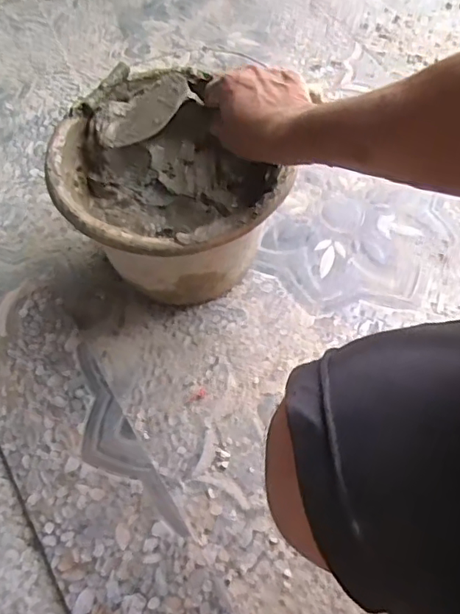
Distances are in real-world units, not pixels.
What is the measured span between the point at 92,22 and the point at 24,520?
896mm

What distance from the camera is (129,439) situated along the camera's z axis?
0.651 metres

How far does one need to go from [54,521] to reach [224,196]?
42.0cm

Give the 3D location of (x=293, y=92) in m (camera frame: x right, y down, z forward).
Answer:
(0.062, -0.209, 0.555)

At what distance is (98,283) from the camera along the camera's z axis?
0.762 metres

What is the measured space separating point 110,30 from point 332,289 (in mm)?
682

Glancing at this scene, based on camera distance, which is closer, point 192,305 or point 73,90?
point 192,305

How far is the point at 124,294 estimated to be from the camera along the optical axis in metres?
0.756

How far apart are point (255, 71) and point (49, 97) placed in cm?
53.7

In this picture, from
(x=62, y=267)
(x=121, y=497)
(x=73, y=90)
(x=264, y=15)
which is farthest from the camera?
(x=264, y=15)

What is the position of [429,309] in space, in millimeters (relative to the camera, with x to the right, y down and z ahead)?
(259, 3, 752)

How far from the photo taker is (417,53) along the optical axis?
1.023m

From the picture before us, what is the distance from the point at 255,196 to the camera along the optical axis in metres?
0.711

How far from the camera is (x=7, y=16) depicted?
3.539ft

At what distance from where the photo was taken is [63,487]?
62.1 centimetres

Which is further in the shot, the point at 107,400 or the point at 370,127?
the point at 107,400

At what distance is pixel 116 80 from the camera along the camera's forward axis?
67.2 cm

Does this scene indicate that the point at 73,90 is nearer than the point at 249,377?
No

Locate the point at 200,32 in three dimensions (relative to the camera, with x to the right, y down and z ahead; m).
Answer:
(-0.055, -0.515, 1.060)

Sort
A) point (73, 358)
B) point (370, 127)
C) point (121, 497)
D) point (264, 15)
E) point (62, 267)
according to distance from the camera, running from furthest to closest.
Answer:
point (264, 15)
point (62, 267)
point (73, 358)
point (121, 497)
point (370, 127)

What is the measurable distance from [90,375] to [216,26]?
2.384 feet

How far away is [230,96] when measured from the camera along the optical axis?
0.555 m

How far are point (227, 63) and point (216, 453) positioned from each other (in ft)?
2.304
